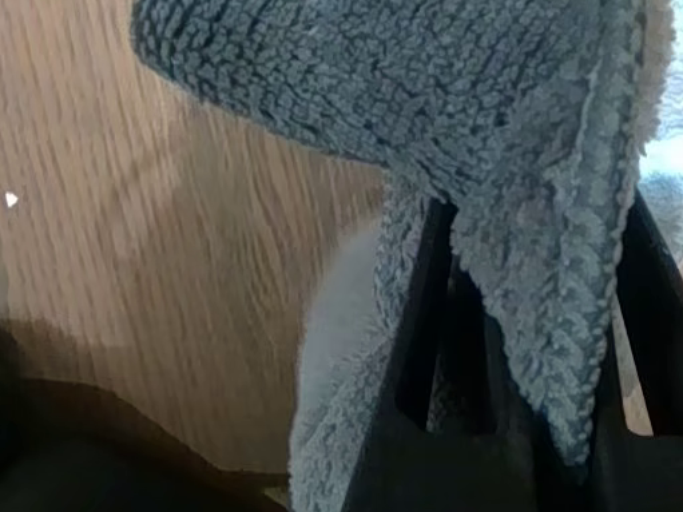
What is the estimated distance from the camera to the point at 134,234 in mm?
515

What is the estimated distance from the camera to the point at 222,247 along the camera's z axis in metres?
0.51

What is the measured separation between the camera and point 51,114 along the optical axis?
1.598 feet

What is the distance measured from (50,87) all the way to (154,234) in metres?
0.10

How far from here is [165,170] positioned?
1.619ft

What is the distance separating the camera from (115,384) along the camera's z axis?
0.57 metres

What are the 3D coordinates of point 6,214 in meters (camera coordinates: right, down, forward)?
(-0.190, -0.026, 0.520)

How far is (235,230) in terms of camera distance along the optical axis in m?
0.51

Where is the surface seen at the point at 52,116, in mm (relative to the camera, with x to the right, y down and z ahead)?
(-155, -77, 487)

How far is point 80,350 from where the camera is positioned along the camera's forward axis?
558mm

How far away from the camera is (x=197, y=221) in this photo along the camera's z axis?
50.5cm

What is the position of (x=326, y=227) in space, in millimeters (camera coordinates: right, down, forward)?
(-8, -18, 497)

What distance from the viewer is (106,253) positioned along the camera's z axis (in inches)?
20.58
